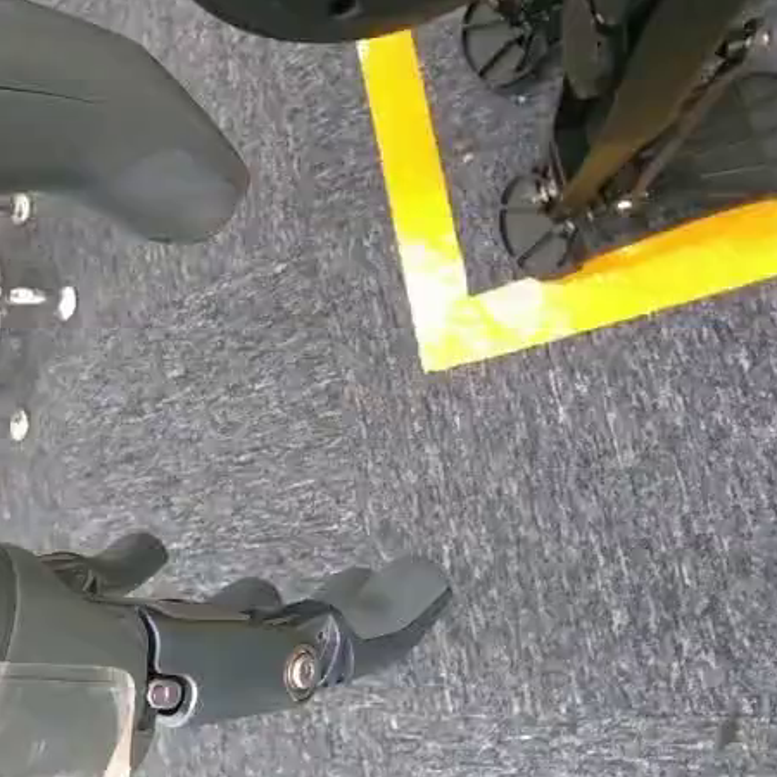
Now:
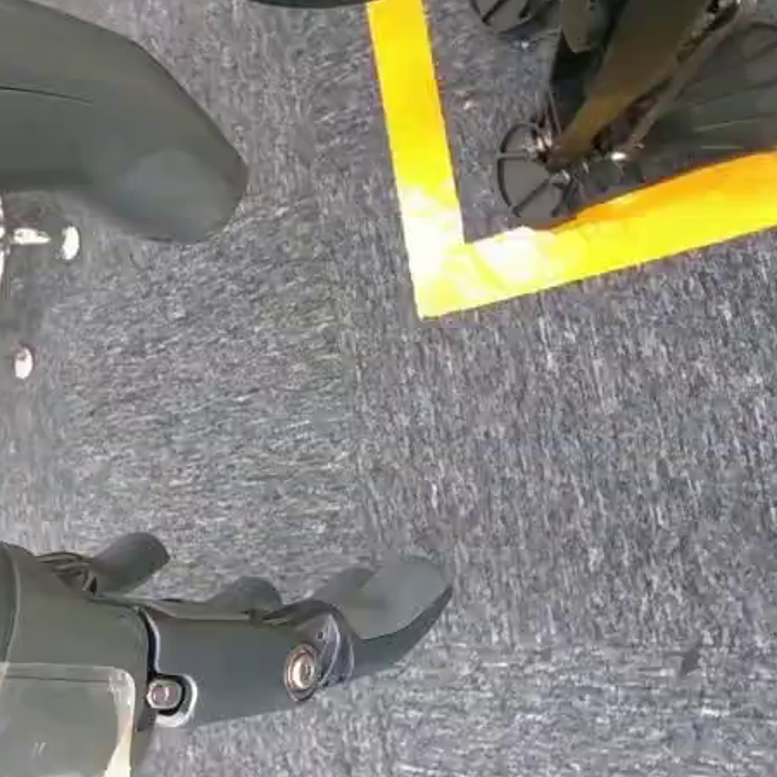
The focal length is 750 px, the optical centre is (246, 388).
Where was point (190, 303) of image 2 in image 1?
[189, 360]
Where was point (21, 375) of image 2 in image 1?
[17, 438]
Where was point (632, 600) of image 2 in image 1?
[662, 665]
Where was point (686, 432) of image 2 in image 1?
[709, 486]
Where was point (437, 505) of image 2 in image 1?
[449, 566]
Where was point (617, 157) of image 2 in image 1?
[623, 206]
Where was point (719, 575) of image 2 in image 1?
[754, 638]
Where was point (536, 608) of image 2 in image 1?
[559, 676]
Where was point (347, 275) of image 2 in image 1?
[349, 330]
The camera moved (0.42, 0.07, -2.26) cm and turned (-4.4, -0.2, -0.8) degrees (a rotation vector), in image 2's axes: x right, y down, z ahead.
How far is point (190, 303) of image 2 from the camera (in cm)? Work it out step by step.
Match in image 1: (189, 360)
Lens distortion: small
Corrected for the turn = (189, 360) rotated by (4.4, 0.2, 0.8) degrees = (192, 301)
Parallax in x = 192 − 190 = 2 px, too small to triangulate
Depth by eye ≈ 96.3 cm
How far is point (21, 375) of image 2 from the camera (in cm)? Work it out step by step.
Match in image 1: (17, 438)
Lens distortion: small
Corrected for the turn = (17, 438) rotated by (4.4, 0.2, 0.8) degrees = (20, 377)
Parallax in y = 377 − 375 = 2 px, too small to triangulate
Depth by eye ≈ 119.2 cm
